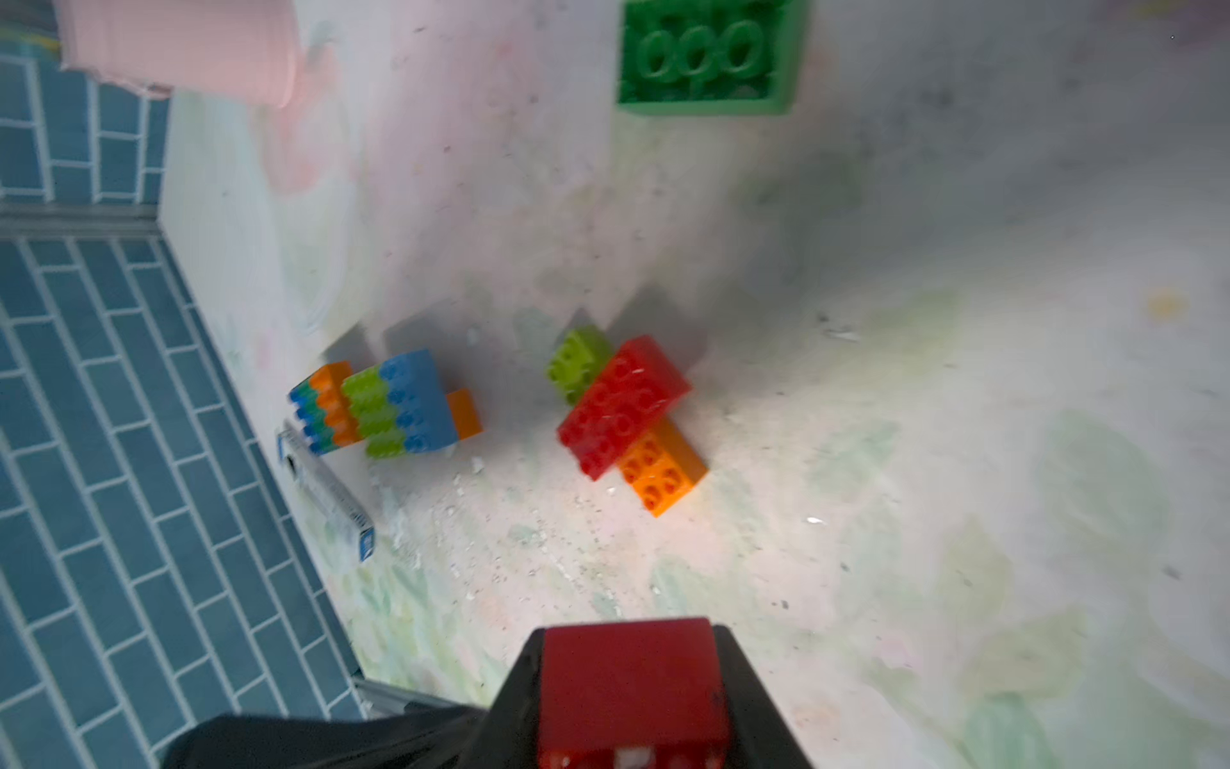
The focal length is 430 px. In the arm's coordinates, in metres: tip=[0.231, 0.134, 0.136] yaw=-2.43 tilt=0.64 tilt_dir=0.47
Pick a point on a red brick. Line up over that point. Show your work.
Red brick: pixel (631, 700)
Spot straight below the gripper: (792, 440)
Error right in the image ≈ 0.013 m, ignoring height (the point only appears left of the landing spot because of the viewpoint)
Error up in the image ≈ 0.010 m, ignoring height (the point only appears below the landing spot because of the viewpoint)
Image right, in the arm's axes = (cos(yaw), sin(yaw)) = (cos(-2.43), sin(-2.43)) = (-0.757, -0.653)
Image up, in the arm's axes = (-sin(yaw), cos(yaw)) = (0.653, -0.757)
Move = error right * image right + error up * image up = 0.013 * (-0.757, -0.653) + 0.010 * (0.653, -0.757) = (-0.003, -0.016) m
New position = tip + move = (0.231, 0.134) + (-0.003, -0.016) = (0.228, 0.118) m
Length of the move = sqrt((-0.003)^2 + (-0.016)^2) = 0.016 m
Lined up already (within 0.02 m)? 0.016 < 0.02, so yes
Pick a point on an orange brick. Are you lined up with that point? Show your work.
Orange brick: pixel (665, 475)
Spot straight below the gripper: (792, 440)
Error right in the image ≈ -0.050 m
Error up in the image ≈ -0.021 m
Image right, in the arm's axes = (cos(yaw), sin(yaw)) = (cos(-2.43), sin(-2.43)) = (-0.757, -0.653)
Image up, in the arm's axes = (-sin(yaw), cos(yaw)) = (0.653, -0.757)
Move = error right * image right + error up * image up = -0.050 * (-0.757, -0.653) + (-0.021) * (0.653, -0.757) = (0.024, 0.049) m
New position = tip + move = (0.231, 0.134) + (0.024, 0.049) = (0.255, 0.183) m
Length of the move = sqrt(0.024^2 + 0.049^2) = 0.055 m
Lined up (within 0.02 m)? 0.055 >= 0.02, so no
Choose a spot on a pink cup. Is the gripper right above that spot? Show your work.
Pink cup: pixel (179, 47)
Spot straight below the gripper: (792, 440)
Error right in the image ≈ -0.393 m
Error up in the image ≈ 0.191 m
Image right, in the arm's axes = (cos(yaw), sin(yaw)) = (cos(-2.43), sin(-2.43)) = (-0.757, -0.653)
Image up, in the arm's axes = (-sin(yaw), cos(yaw)) = (0.653, -0.757)
Move = error right * image right + error up * image up = -0.393 * (-0.757, -0.653) + 0.191 * (0.653, -0.757) = (0.422, 0.112) m
New position = tip + move = (0.231, 0.134) + (0.422, 0.112) = (0.653, 0.246) m
Length of the move = sqrt(0.422^2 + 0.112^2) = 0.437 m
Lined up (within 0.02 m)? 0.437 >= 0.02, so no
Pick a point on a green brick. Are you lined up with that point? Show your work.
Green brick: pixel (709, 52)
Spot straight below the gripper: (792, 440)
Error right in the image ≈ -0.035 m
Error up in the image ≈ 0.134 m
Image right, in the arm's axes = (cos(yaw), sin(yaw)) = (cos(-2.43), sin(-2.43)) = (-0.757, -0.653)
Image up, in the arm's axes = (-sin(yaw), cos(yaw)) = (0.653, -0.757)
Move = error right * image right + error up * image up = -0.035 * (-0.757, -0.653) + 0.134 * (0.653, -0.757) = (0.114, -0.079) m
New position = tip + move = (0.231, 0.134) + (0.114, -0.079) = (0.345, 0.055) m
Length of the move = sqrt(0.114^2 + (-0.079)^2) = 0.139 m
Lined up (within 0.02 m)? 0.139 >= 0.02, so no
